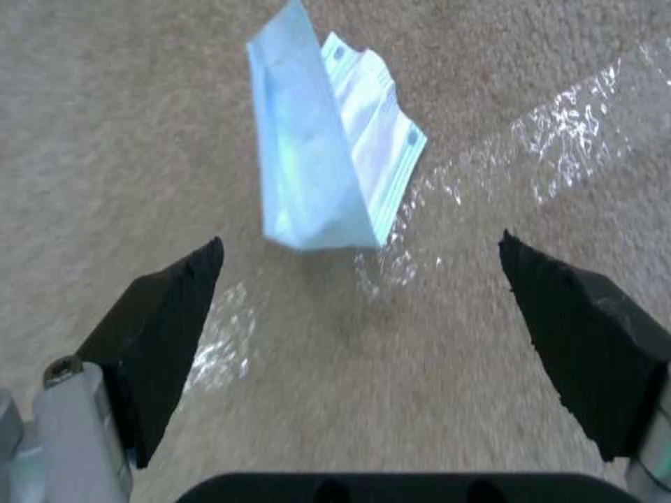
Question: From where this photo was taken, how far away is the spot at pixel (565, 232)?
Answer: Approximately 19.1 centimetres.

Question: Less than 9.8 centimetres between the lens and the spot at pixel (344, 403)? Answer yes or no.
Answer: No.

Question: Any idea how far the spot at pixel (593, 191) is from the spot at pixel (451, 207)?
Answer: 8.0 centimetres or so.

Question: Estimate the real-world distance between the spot at pixel (408, 372) and the spot at pixel (565, 232).
Answer: ~10.6 centimetres

Question: What is the depth value of the spot at pixel (451, 207)?
Answer: Its depth is about 19.3 centimetres.

